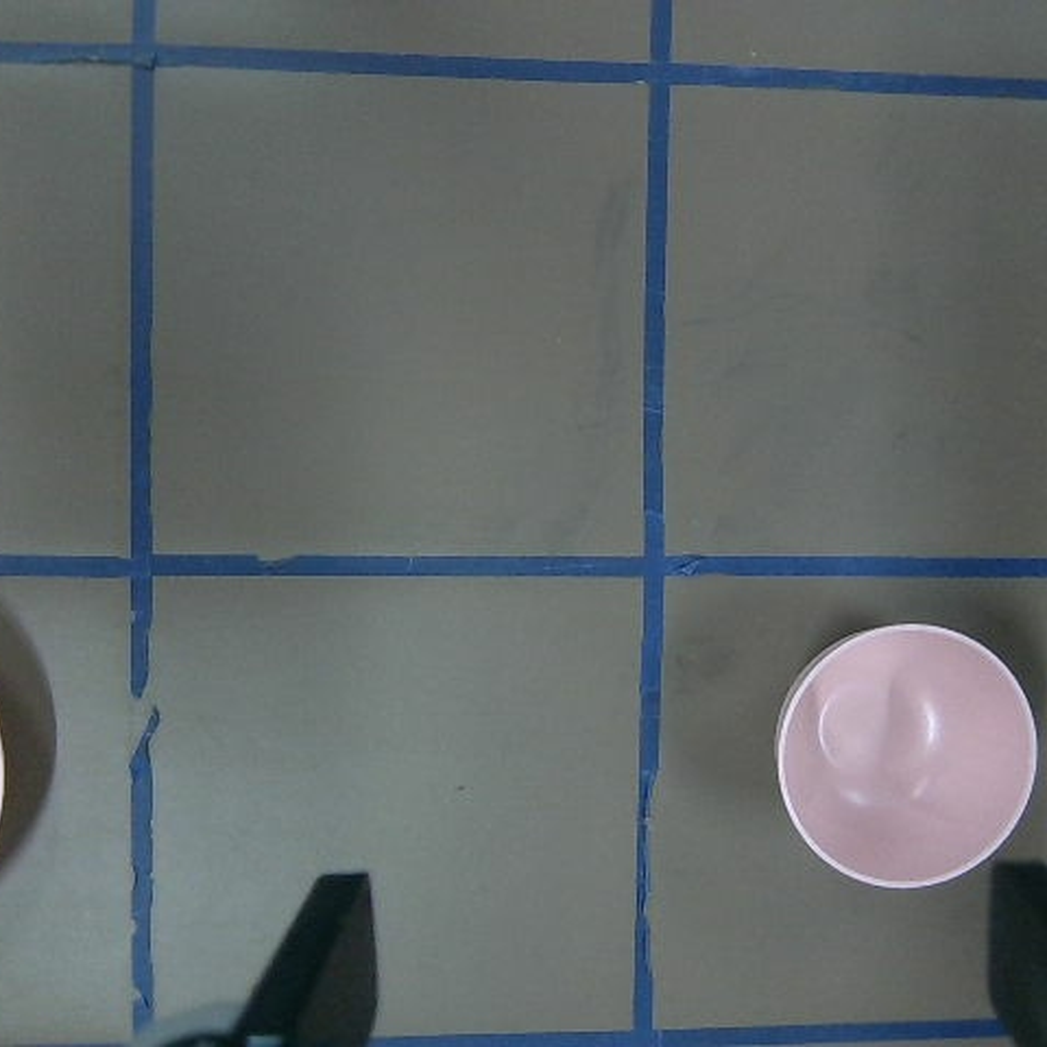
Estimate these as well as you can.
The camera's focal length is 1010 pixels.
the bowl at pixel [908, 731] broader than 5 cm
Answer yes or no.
Yes.
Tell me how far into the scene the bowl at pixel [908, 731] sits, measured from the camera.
Roughly 0.503 m.
